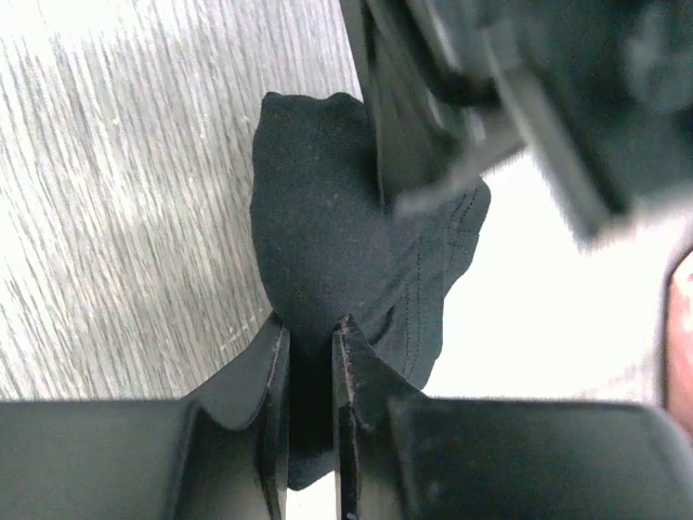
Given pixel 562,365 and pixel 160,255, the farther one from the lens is pixel 562,365.
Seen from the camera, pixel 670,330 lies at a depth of 35.2 centimeters.
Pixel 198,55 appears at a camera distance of 14.0 centimeters.
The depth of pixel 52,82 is 11.9 centimeters.
